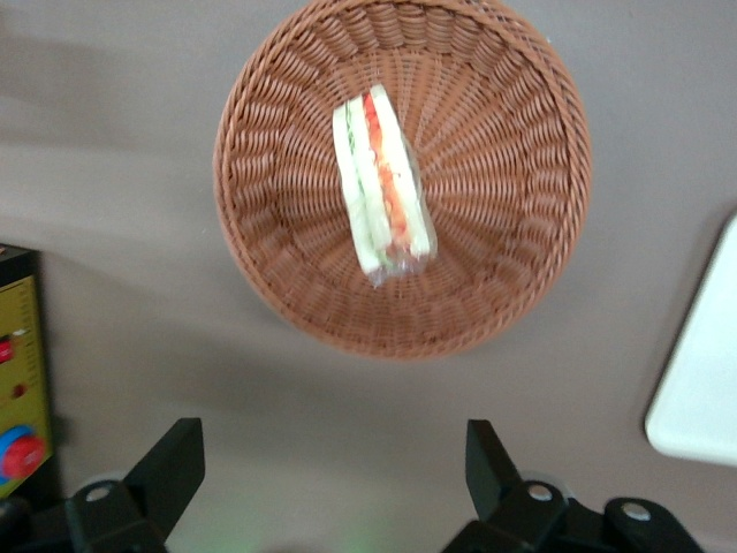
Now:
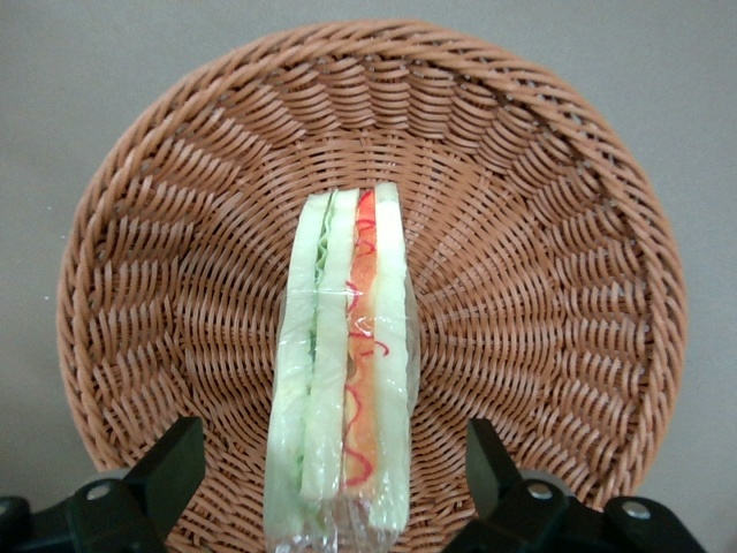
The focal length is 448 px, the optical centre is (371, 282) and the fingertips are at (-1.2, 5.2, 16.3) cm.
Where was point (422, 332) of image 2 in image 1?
[428, 172]
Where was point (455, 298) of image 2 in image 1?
[442, 144]
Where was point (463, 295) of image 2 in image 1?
[446, 140]
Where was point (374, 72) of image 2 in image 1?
[374, 12]
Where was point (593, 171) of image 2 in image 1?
[516, 50]
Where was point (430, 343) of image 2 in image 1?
[436, 178]
